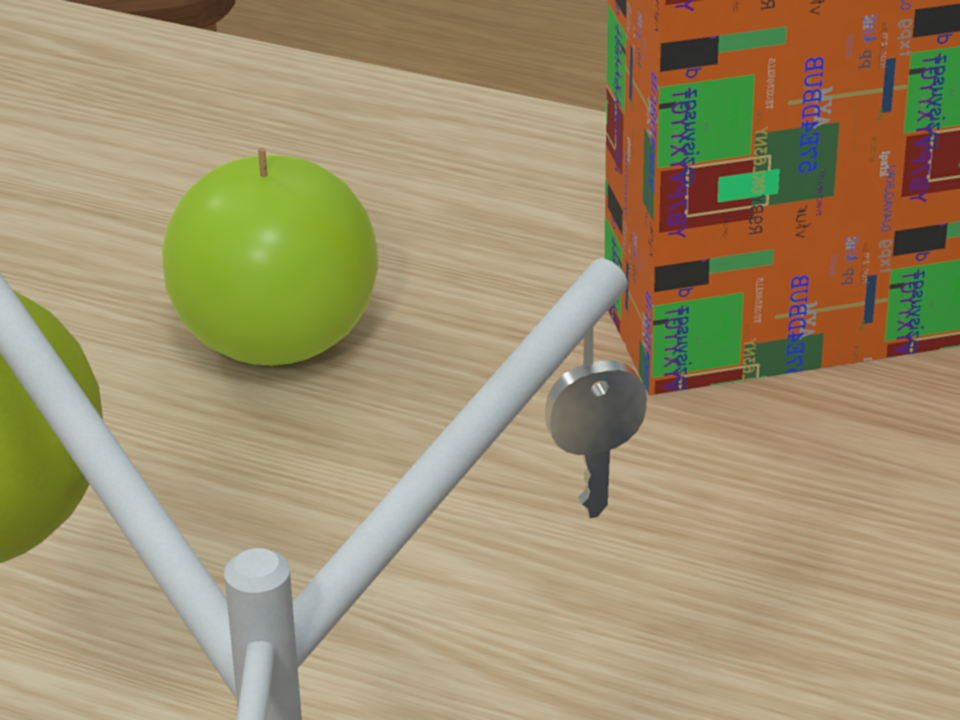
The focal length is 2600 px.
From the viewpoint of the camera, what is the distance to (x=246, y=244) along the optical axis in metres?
0.86

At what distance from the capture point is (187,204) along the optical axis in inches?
34.72

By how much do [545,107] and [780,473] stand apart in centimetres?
24.8

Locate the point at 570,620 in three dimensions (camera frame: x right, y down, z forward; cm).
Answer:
(2.8, 8.0, 79.7)

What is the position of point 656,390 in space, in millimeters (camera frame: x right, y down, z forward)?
(60, 10, 887)

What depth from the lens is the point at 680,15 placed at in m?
0.80

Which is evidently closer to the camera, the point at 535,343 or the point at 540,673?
the point at 535,343

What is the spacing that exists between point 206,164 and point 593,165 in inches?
5.94

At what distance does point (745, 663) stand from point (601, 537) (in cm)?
7.2

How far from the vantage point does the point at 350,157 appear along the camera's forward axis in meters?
1.02

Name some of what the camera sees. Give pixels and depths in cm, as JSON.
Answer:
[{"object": "key", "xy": [595, 420], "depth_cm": 57.3}]

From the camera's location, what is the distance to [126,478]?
1.717 feet

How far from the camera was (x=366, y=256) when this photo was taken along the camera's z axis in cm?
88.4

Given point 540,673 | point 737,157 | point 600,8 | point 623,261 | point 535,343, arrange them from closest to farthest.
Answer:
point 535,343 → point 540,673 → point 737,157 → point 623,261 → point 600,8

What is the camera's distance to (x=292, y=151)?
1.02 metres

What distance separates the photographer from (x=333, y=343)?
0.89 metres

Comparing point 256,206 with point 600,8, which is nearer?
point 256,206

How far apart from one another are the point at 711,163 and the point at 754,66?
0.04m
